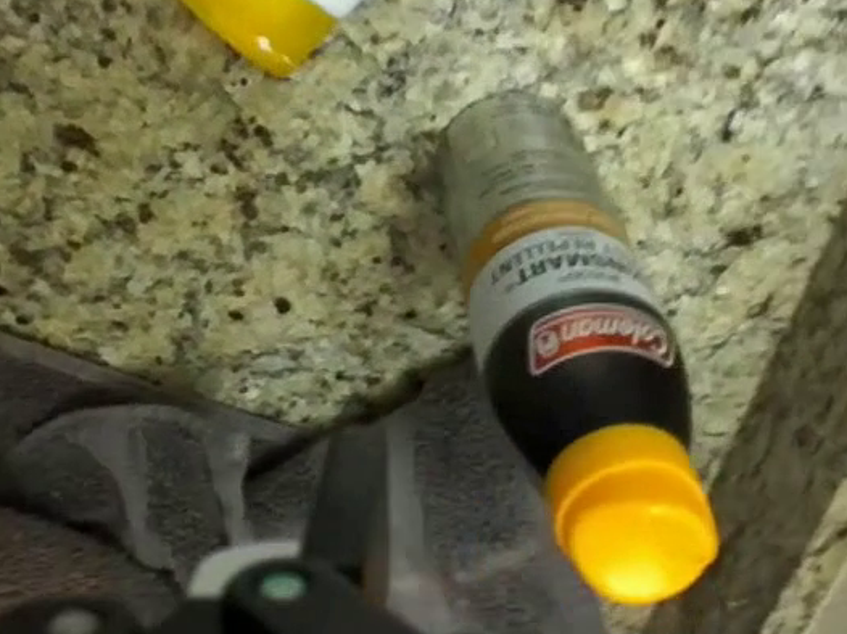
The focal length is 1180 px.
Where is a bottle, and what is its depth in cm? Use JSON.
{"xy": [578, 356], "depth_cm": 26.8}
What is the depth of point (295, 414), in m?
0.456
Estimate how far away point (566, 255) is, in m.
0.300
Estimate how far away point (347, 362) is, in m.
0.445
